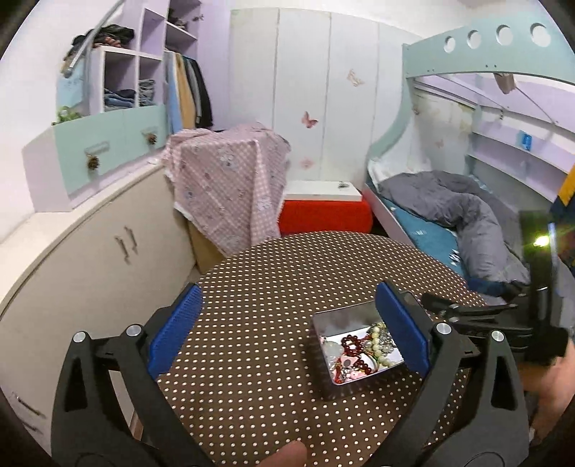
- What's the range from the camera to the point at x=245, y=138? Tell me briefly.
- The camera is 1.00 m from the point at x=245, y=138.
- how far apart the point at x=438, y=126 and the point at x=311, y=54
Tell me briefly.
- Straight line: 1.23 m.
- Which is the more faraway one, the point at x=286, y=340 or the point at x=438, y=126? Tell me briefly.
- I think the point at x=438, y=126.
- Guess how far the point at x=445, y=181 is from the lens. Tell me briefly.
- 1.32 m from the camera.
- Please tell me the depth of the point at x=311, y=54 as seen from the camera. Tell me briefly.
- About 1.30 m from the camera.
